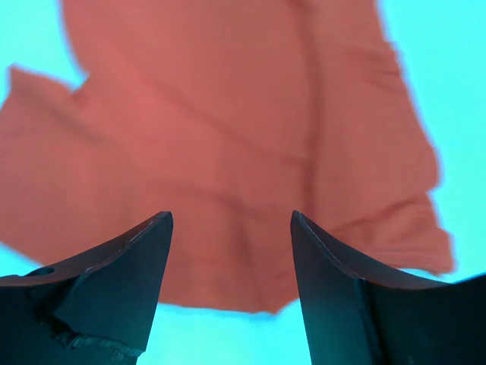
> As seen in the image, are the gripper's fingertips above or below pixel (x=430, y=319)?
above
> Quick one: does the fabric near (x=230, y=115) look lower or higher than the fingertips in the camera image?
higher
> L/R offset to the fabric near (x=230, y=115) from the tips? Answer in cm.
0.7 cm to the left
